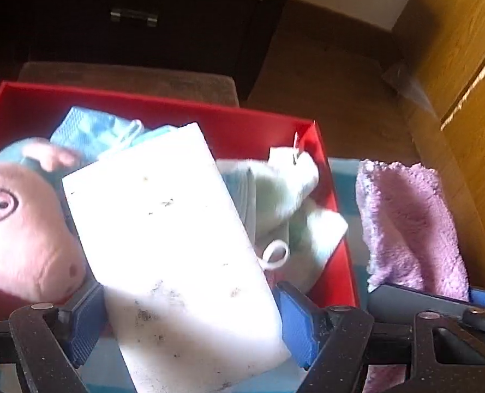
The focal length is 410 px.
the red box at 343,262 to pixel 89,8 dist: 26.3 inches
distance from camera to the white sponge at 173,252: 5.2 inches
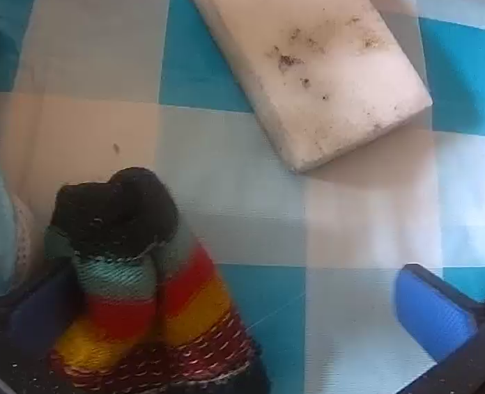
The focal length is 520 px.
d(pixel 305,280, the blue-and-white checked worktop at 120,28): 4.6 inches
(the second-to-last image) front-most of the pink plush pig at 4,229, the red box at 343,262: the pink plush pig
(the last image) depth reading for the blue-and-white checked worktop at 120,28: 7.5 inches
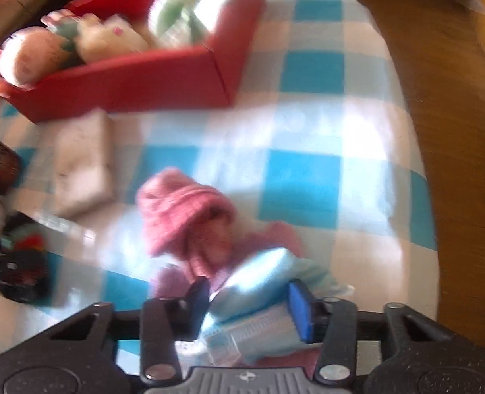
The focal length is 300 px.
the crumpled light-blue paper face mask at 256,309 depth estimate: 5.1 inches
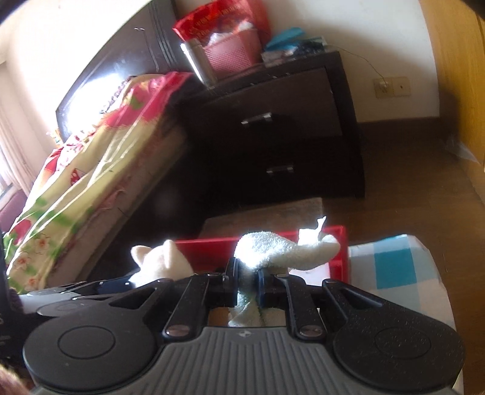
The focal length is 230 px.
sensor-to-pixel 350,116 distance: 20.7 inches
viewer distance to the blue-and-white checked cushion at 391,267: 9.6 inches
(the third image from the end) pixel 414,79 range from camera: 7.3 inches
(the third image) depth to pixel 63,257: 8.9 inches
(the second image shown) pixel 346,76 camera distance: 7.1 inches
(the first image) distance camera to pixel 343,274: 11.3 inches
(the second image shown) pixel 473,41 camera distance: 8.6 inches
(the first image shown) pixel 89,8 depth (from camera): 26.7 inches
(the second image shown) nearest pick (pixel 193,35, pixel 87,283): pixel 87,283
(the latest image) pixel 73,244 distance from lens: 15.5 inches
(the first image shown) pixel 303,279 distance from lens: 12.4 inches
